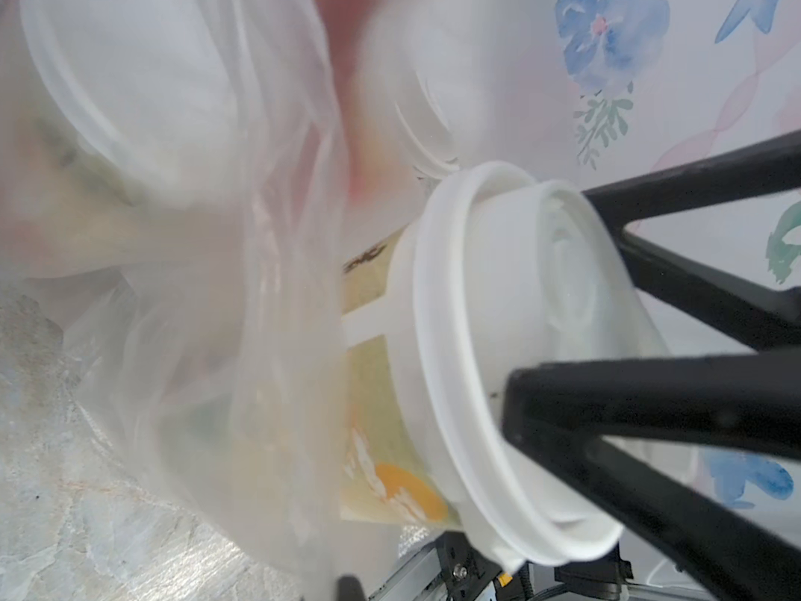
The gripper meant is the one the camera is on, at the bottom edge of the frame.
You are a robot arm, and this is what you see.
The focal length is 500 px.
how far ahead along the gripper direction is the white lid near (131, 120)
About 6.8 cm.
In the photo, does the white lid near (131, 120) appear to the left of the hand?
Yes.
